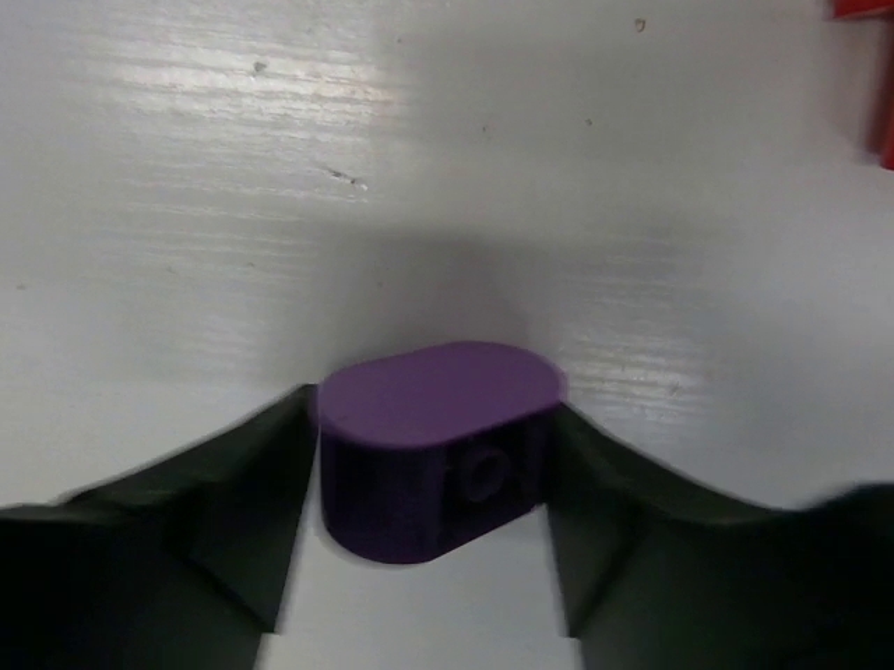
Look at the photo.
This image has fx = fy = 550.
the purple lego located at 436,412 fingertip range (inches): 1.3
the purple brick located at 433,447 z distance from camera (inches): 4.3
